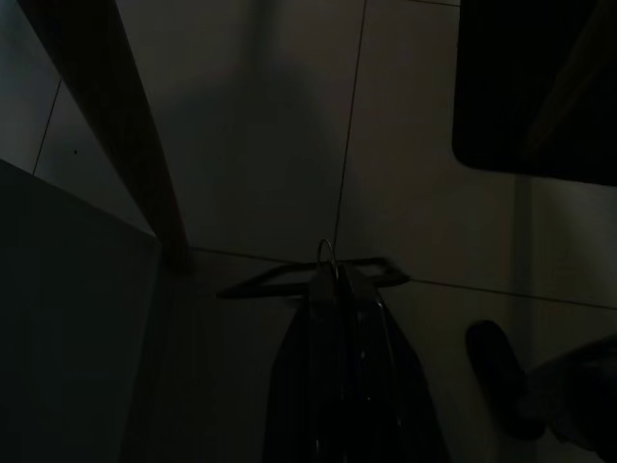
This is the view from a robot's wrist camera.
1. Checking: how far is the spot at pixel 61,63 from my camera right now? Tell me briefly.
Looks like 9.4 inches.
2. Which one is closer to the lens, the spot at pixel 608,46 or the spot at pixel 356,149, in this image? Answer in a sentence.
The spot at pixel 608,46 is nearer.
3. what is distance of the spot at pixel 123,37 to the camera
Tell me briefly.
Somewhere near 10.3 inches.
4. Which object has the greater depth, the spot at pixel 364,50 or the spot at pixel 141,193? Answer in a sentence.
The spot at pixel 364,50 sits farther back.
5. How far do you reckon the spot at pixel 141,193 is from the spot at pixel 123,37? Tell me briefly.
Roughly 6.6 inches in a straight line.
